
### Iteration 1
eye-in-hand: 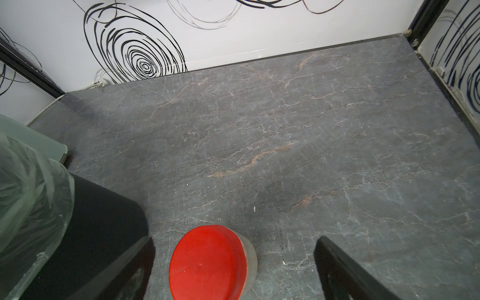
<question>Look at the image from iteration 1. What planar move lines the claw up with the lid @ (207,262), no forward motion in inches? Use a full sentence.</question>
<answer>In its own frame, the gripper should go toward the lid @ (207,262) by 1.0 inches left and 2.4 inches down.</answer>

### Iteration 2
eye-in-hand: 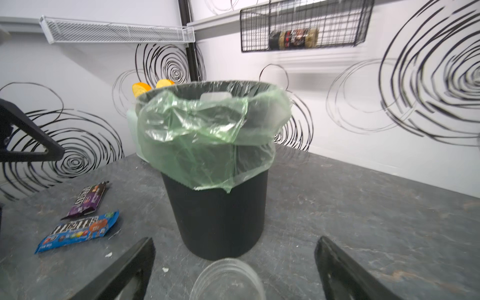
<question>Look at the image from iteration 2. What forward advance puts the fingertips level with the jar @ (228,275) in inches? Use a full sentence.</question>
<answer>The forward distance from the fingertips along the gripper's axis to the jar @ (228,275) is 3.6 inches.</answer>
